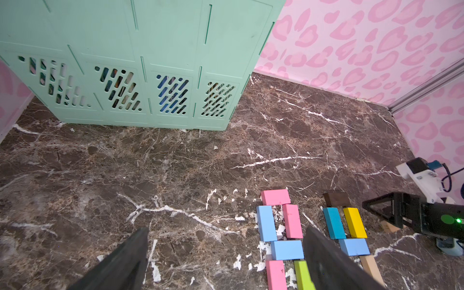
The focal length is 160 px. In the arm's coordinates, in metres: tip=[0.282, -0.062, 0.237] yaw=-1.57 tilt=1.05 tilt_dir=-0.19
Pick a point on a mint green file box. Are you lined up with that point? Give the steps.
Mint green file box: at (150, 50)
Where the gripper would land if lowered straight down: (186, 245)
Offset right in the image ≈ -0.091 m
Offset up in the image ≈ 0.205 m
Image right, in the arm's axes = (cos(yaw), sin(yaw)) = (cos(-1.57), sin(-1.57)) = (0.001, -1.000)
Image up, in the arm's axes = (-sin(yaw), cos(yaw)) = (1.000, 0.001)
Move = offset right × image right + offset up × image up = -0.091 × (0.001, -1.000) + 0.205 × (1.000, 0.001) = (0.205, 0.091) m
New position = tip + move = (0.282, -0.062) + (0.205, 0.091) = (0.487, 0.029) m
Length of the move = √(0.205² + 0.091²) = 0.224 m
Lined up (within 0.02 m)? 0.224 ≥ 0.02, so no
